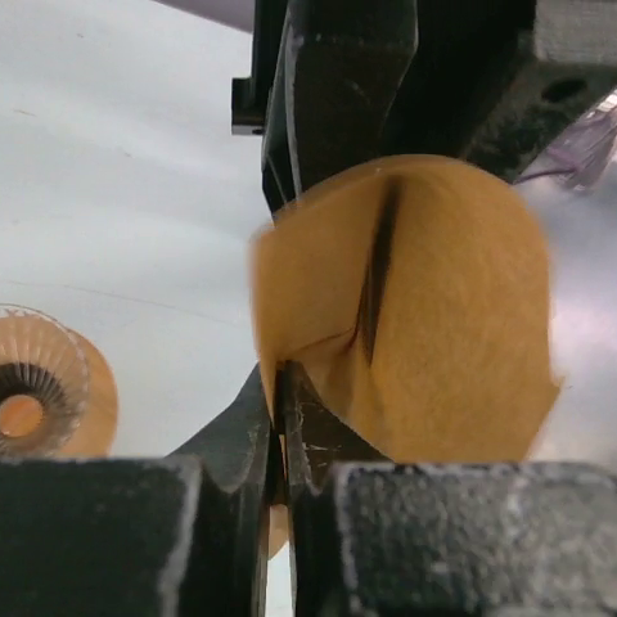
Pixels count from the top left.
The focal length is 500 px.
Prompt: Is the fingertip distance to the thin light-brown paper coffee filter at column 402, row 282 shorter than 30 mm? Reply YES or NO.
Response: NO

